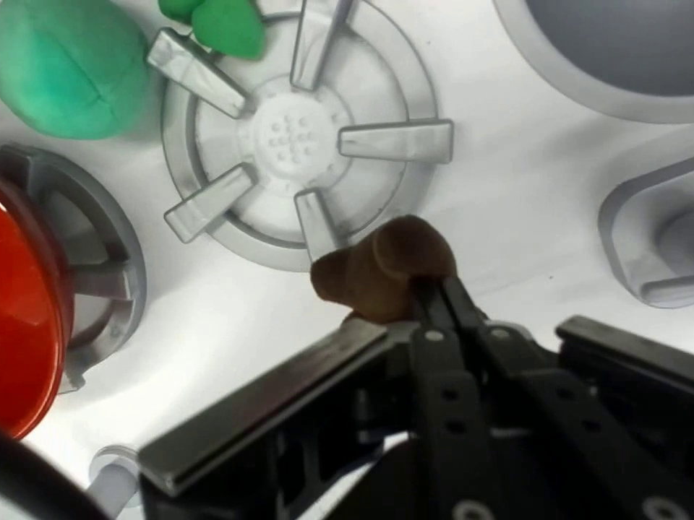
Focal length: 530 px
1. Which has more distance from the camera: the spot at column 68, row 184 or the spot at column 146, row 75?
The spot at column 68, row 184 is farther.
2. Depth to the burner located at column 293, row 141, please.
Approximately 24.8 cm.
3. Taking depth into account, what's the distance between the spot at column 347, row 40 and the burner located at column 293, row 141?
Around 5.0 cm, point to point.
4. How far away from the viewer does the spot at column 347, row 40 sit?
23.3 cm or so.
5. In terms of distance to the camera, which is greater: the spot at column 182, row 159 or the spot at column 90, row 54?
It's the spot at column 182, row 159.
